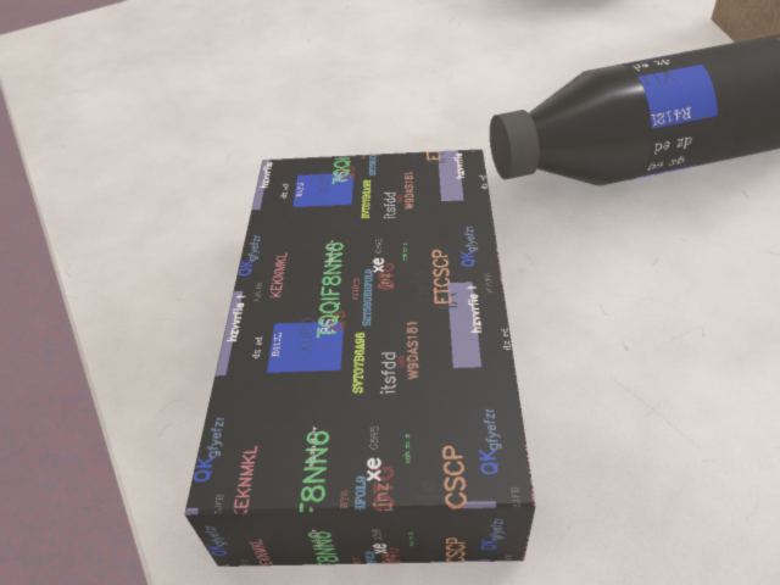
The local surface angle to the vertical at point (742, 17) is 0 degrees.
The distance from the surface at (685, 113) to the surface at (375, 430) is 20cm.
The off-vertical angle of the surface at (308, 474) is 90 degrees.
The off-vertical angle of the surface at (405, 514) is 1 degree.
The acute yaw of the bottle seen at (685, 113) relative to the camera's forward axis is 80 degrees.
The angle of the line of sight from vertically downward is 43 degrees.
